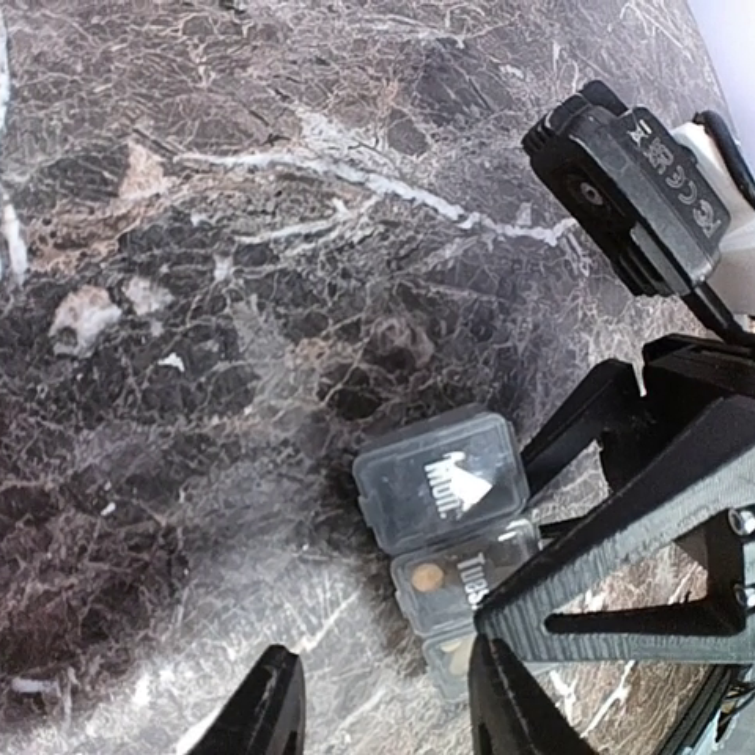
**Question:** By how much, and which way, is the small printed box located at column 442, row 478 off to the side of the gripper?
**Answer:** 13 millimeters to the right.

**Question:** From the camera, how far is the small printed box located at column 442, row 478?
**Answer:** ~125 millimeters.

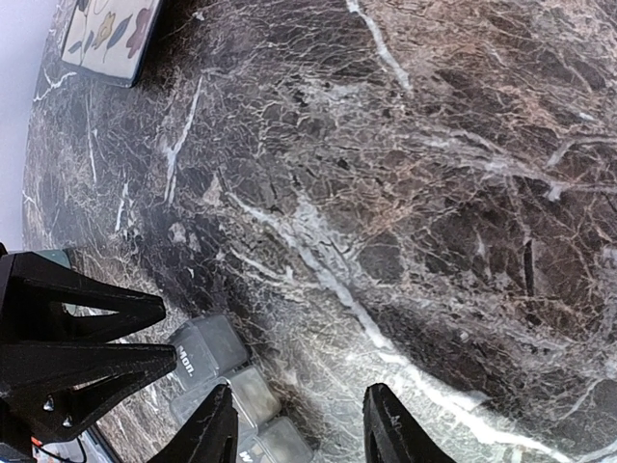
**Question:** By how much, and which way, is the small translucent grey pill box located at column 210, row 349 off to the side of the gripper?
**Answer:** 38 millimeters to the left.

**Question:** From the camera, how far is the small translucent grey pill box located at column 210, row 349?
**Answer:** ~132 millimeters.

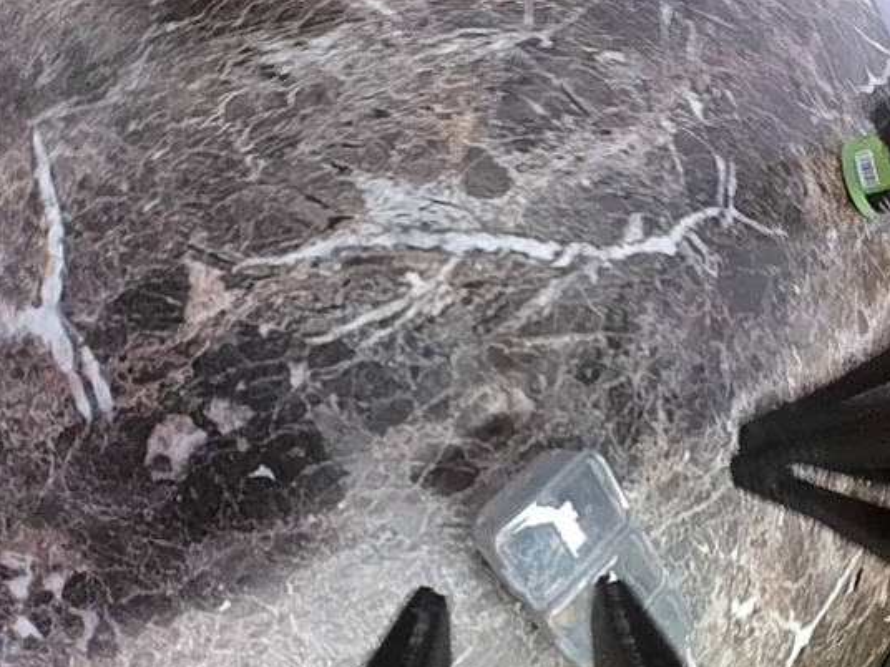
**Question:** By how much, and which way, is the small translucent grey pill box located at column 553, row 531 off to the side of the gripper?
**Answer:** 9 millimeters to the right.

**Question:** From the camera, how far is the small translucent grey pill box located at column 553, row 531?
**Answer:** ~137 millimeters.

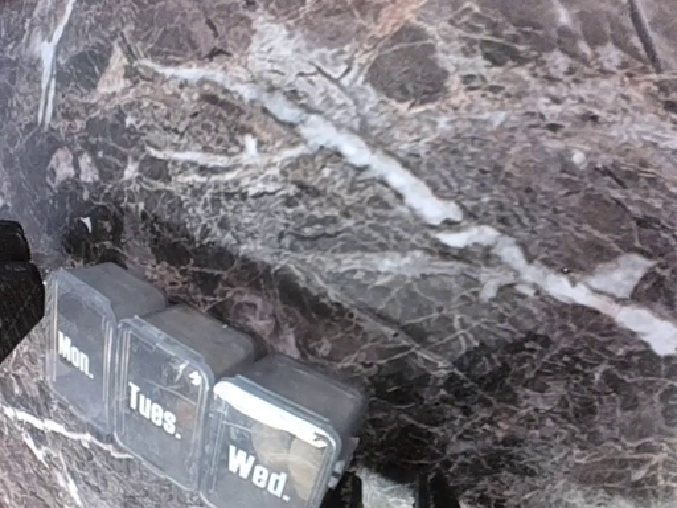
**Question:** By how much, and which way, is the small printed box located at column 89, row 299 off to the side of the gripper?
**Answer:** 70 millimeters to the left.

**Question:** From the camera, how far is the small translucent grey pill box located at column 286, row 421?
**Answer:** ~79 millimeters.

